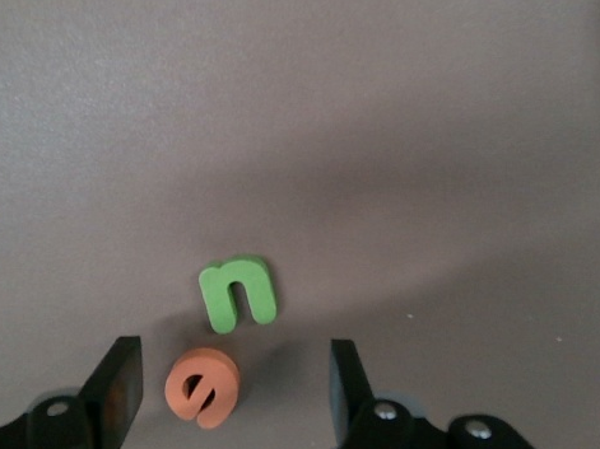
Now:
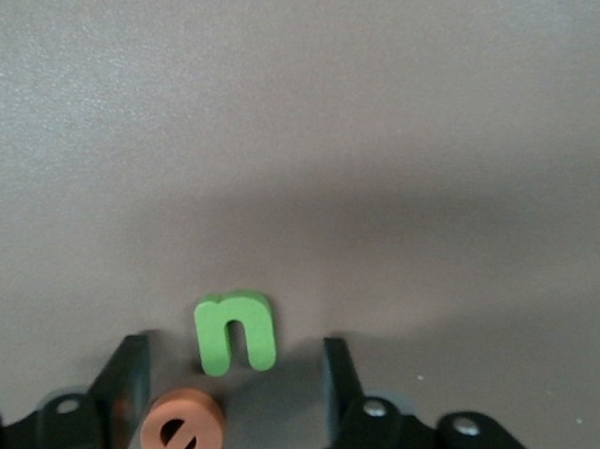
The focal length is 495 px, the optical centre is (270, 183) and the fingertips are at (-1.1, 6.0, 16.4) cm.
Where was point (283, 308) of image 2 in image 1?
[279, 267]
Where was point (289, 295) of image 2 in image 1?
[284, 255]
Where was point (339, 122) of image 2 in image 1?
[309, 93]
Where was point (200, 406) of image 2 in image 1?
[215, 361]
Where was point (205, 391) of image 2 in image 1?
[218, 347]
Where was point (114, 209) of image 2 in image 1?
[116, 195]
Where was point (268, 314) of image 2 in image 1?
[265, 274]
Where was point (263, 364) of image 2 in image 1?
[266, 318]
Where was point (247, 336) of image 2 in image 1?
[249, 295]
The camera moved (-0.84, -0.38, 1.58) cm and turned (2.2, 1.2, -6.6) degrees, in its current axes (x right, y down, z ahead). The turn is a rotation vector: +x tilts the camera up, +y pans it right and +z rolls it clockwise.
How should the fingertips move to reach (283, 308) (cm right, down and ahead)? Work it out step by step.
In image 1: (279, 267)
Lens distortion: small
Without the rotation = (279, 267) rotated by (-2.2, -1.2, 6.6) degrees = (258, 287)
Disparity in x = 258 − 283 = -25 px
Pixels from centre = 258 − 270 = -12 px
Depth = (focal length × move right − pixels from centre × move ahead) / disparity = (495 × (-0.84) − (-12) × 1.58) / (-25) = (-415.8 − (-18.96)) / (-25) = -396.84 / (-25) = 15.9 cm
Right of the camera = (x − centre x) × depth / focal length = (283 − 270) × 15.9 / 495 = 0.4 cm
Down from the camera = (y − centre y) × depth / focal length = (308 − 183) × 15.9 / 495 = 4.0 cm
Offset = (right, down, depth) − fingertips = (0.4, 4.0, 15.9) − (-1.1, 6.0, 16.4) = (1.5, -2.0, -0.5) cm
Between the fingers? no
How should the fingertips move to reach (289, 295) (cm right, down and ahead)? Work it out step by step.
In image 1: (284, 255)
Lens distortion: small
Without the rotation = (284, 255) rotated by (-2.2, -1.2, 6.6) degrees = (264, 275)
Disparity in x = 264 − 289 = -25 px
Pixels from centre = 264 − 270 = -6 px
Depth = (focal length × move right − pixels from centre × move ahead) / disparity = (495 × (-0.84) − (-6) × 1.58) / (-25) = (-415.8 − (-9.48)) / (-25) = -406.32 / (-25) = 16.3 cm
Right of the camera = (x − centre x) × depth / focal length = (289 − 270) × 16.3 / 495 = 0.6 cm
Down from the camera = (y − centre y) × depth / focal length = (295 − 183) × 16.3 / 495 = 3.7 cm
Offset = (right, down, depth) − fingertips = (0.6, 3.7, 16.3) − (-1.1, 6.0, 16.4) = (1.7, -2.3, -0.1) cm
Between the fingers? no
